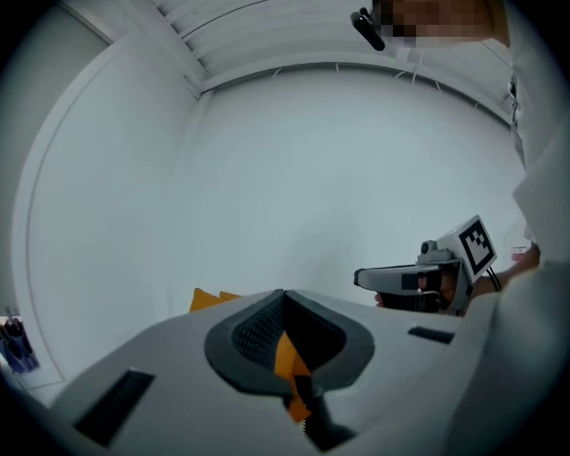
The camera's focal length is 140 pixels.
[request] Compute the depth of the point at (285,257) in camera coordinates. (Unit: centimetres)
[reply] Roughly 74.8 cm from the viewpoint.
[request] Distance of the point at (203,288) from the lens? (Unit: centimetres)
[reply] 80.1 cm from the camera.
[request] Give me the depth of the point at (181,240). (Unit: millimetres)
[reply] Around 887 mm.
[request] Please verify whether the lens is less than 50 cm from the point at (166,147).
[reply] no
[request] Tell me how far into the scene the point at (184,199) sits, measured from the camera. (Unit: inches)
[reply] That's 37.0 in.
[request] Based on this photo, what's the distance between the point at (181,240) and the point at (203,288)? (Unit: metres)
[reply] Roughly 0.396 m in a straight line.
